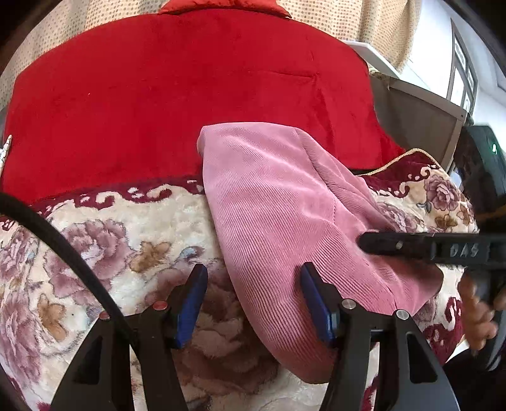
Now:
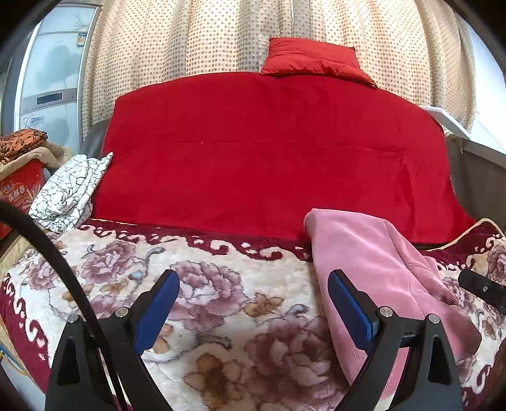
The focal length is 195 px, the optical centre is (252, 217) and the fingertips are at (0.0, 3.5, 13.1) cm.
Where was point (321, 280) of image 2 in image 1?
[213, 211]
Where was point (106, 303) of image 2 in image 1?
[14, 299]
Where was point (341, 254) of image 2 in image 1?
[237, 173]
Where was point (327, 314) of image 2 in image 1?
[223, 253]
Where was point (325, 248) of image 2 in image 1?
[217, 169]
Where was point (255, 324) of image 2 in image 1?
[143, 281]
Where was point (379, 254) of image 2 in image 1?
[290, 170]
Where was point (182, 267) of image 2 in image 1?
[68, 233]
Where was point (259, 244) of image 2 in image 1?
[148, 186]
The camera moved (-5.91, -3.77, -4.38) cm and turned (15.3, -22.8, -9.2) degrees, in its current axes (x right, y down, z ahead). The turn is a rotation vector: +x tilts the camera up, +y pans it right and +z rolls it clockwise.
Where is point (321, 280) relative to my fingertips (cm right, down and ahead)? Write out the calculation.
Same point in image 1: (213, 211)
Lens distortion: too large to triangulate
Estimated depth ≈ 25.2 cm
Right of the camera ≈ 9.7 cm
Down from the camera ≈ 8.9 cm
From the fingertips = (right, down, depth) - fingertips = (9.7, 8.9, 25.2) - (0.0, 3.5, 13.1) = (9.7, 5.4, 12.1) cm
Between the fingers? no
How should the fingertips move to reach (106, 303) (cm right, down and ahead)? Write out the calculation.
Same point in image 1: (14, 299)
Lens distortion: too large to triangulate
Estimated depth ≈ 21.3 cm
Right of the camera ≈ -22.2 cm
Down from the camera ≈ 13.0 cm
From the fingertips = (right, down, depth) - fingertips = (-22.2, 13.0, 21.3) - (0.0, 3.5, 13.1) = (-22.2, 9.5, 8.2) cm
Between the fingers? no
